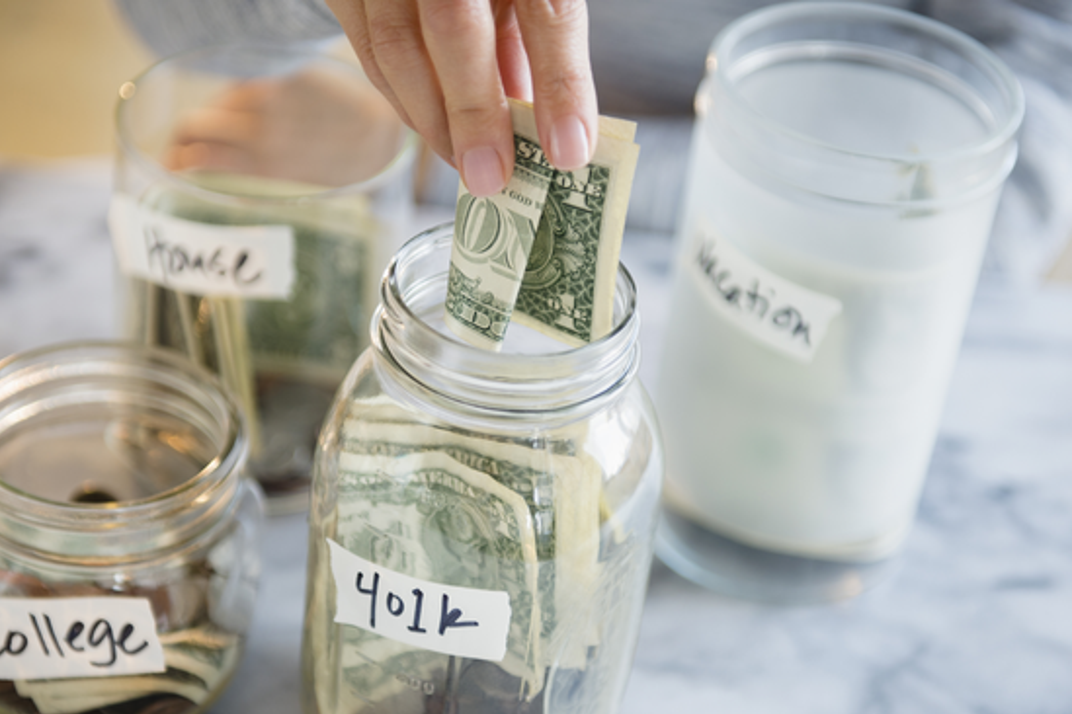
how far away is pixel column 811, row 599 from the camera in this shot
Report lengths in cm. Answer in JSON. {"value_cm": 57.5}
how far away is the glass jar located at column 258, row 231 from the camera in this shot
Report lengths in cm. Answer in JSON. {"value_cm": 53.4}
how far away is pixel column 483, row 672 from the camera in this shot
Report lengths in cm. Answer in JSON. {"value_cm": 44.2}
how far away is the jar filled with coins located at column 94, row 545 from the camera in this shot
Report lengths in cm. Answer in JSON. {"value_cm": 45.8}
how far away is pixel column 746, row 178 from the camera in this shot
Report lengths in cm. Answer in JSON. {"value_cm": 50.3}
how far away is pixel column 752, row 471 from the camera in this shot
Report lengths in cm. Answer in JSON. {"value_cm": 53.9}
